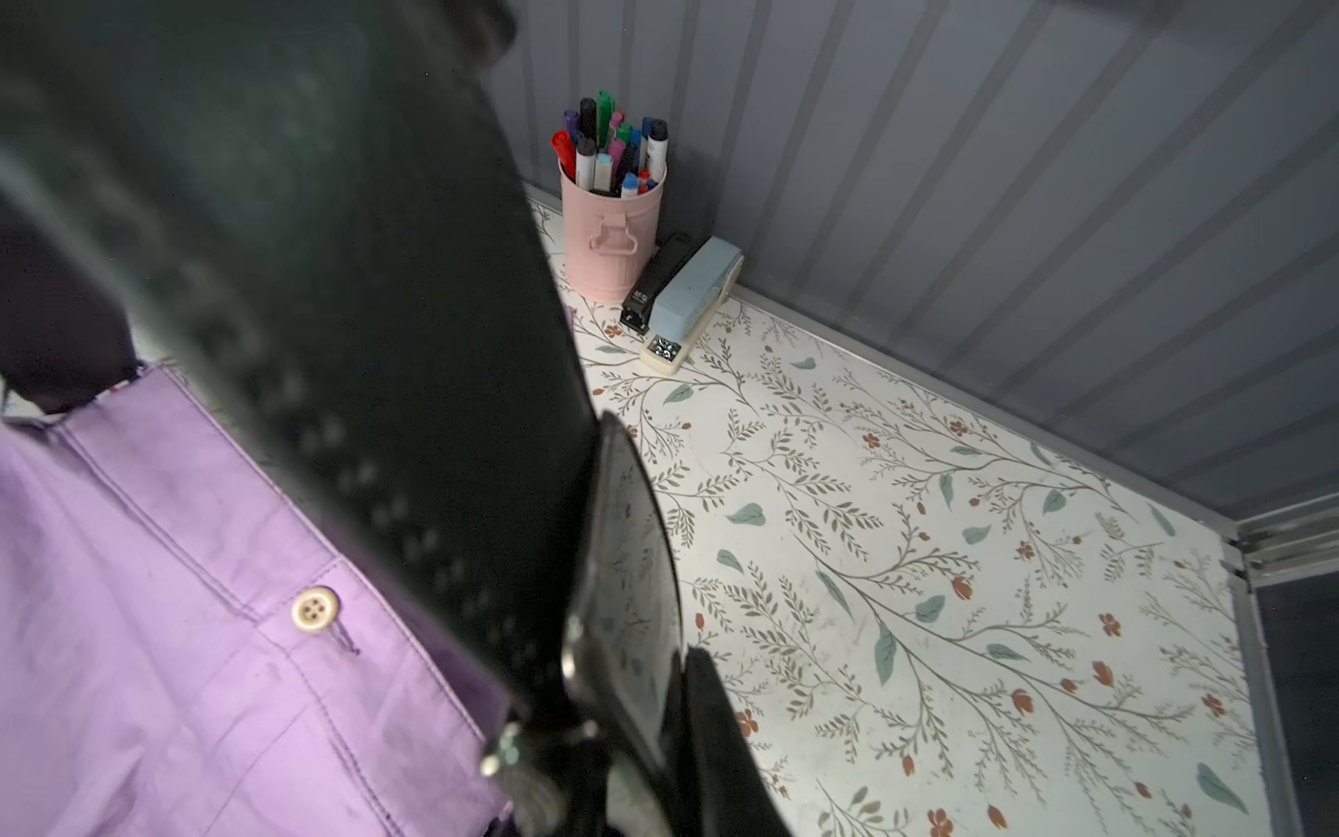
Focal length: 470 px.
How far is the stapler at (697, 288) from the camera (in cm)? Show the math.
Actual span: about 14.2 cm
Opposite edges: (647, 365), (727, 242)
Span in the image = sqrt((727 - 647)^2 + (365 - 242)^2) = 147 px
Distance from the camera = focal length * actual span / span in the image = 470 * 14.2 / 147 = 45.4 cm
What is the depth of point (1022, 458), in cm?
43.8
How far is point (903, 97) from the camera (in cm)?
34.9
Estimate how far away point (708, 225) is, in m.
0.504
